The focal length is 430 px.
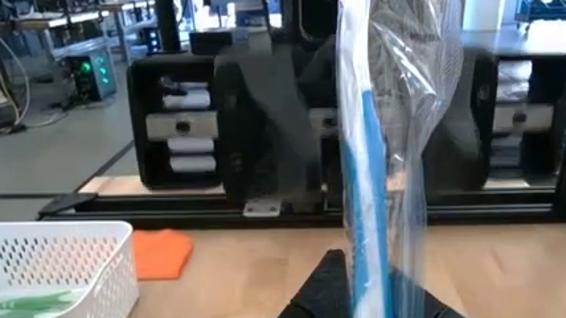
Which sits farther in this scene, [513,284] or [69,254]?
[69,254]

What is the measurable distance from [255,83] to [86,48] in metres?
5.01

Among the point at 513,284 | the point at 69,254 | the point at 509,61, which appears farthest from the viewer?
the point at 69,254

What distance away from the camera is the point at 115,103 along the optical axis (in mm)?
4606

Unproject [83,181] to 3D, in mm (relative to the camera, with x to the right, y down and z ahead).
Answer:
(-1265, 149, 2819)

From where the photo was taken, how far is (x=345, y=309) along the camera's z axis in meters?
0.07

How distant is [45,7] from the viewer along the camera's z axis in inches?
179.83

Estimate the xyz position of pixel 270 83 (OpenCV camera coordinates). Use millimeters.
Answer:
(-4, -27, 157)

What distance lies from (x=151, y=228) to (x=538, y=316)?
1.605 ft

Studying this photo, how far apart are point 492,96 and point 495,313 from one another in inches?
12.71

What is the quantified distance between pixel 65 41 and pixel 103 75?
467 millimetres

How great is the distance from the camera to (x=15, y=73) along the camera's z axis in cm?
429.2

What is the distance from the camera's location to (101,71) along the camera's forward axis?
4.62m

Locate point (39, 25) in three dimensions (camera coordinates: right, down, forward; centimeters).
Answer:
(-220.2, -120.2, 412.8)

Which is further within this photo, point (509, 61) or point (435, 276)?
point (435, 276)

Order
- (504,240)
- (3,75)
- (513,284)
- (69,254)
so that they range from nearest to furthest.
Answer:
(513,284) < (69,254) < (504,240) < (3,75)

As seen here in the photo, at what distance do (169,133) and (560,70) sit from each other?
16.8 centimetres

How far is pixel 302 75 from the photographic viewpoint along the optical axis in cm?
18.6

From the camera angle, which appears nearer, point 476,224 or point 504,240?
point 504,240

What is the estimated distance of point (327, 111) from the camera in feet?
0.60

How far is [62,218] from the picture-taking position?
62.7 centimetres

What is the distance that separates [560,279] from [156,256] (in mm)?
475

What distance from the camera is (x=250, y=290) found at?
47.1 cm
